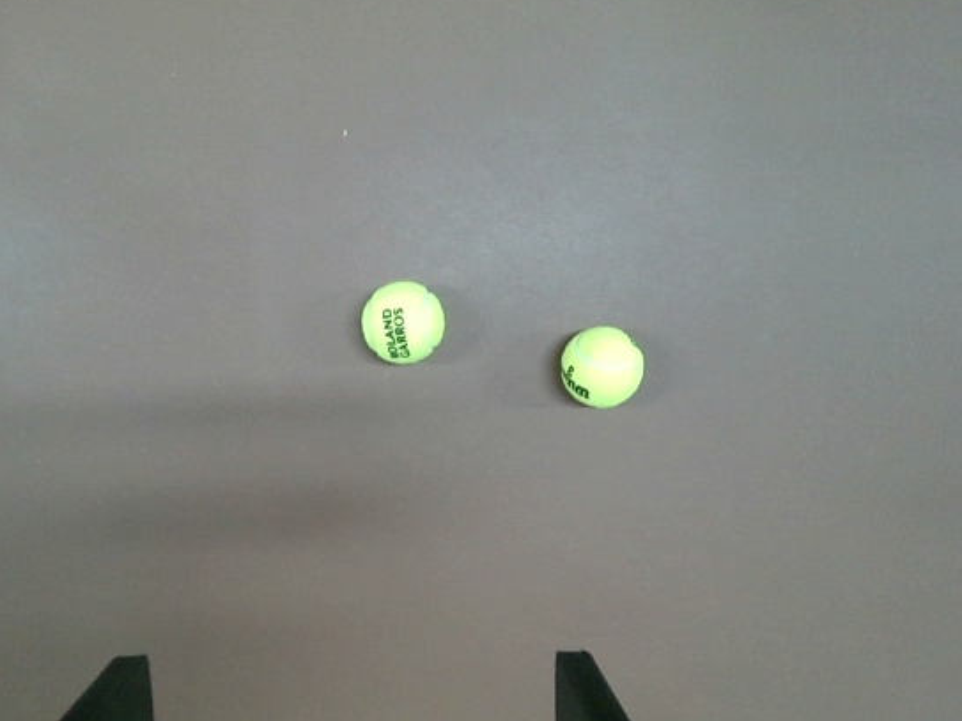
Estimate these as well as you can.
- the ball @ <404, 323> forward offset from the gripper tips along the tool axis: 39.8cm
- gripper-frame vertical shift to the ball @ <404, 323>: 8.8cm up
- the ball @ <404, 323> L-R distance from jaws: 1.9cm to the right
